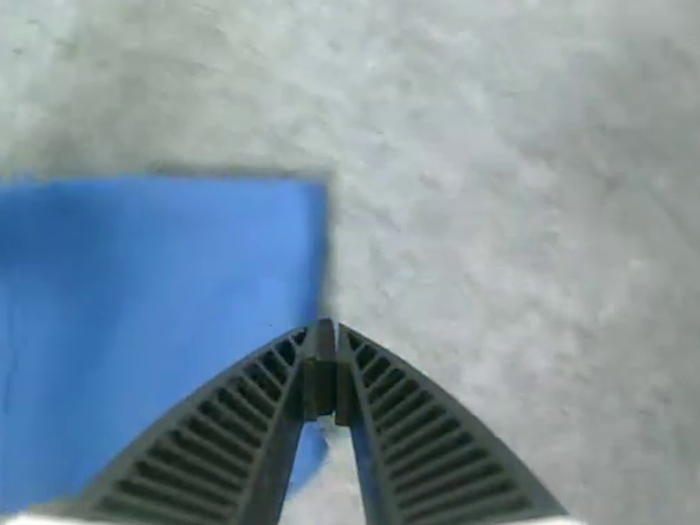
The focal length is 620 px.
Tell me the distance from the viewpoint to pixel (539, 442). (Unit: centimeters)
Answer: 28.2
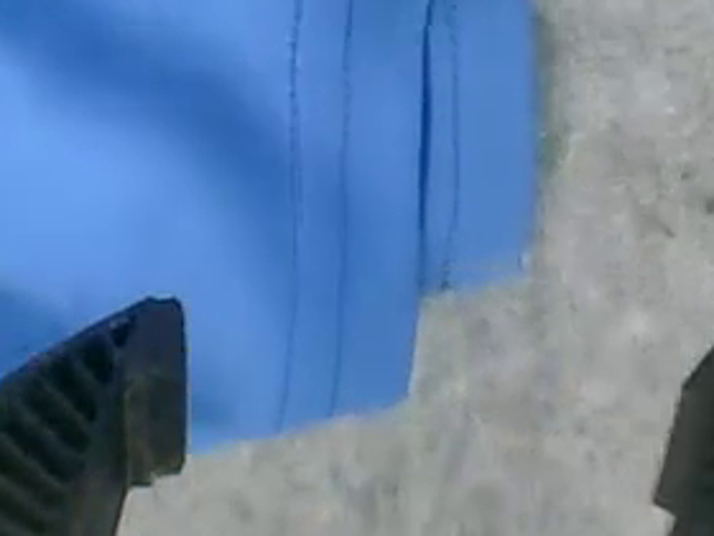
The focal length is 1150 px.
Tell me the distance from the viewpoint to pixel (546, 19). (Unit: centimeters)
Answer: 15.9
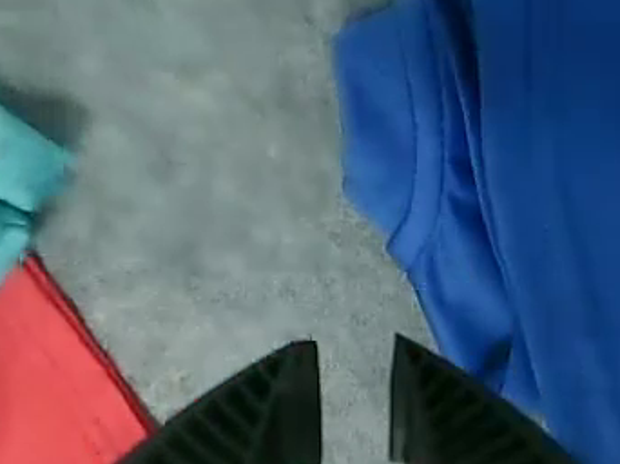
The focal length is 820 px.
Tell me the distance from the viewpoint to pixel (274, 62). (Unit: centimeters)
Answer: 21.4
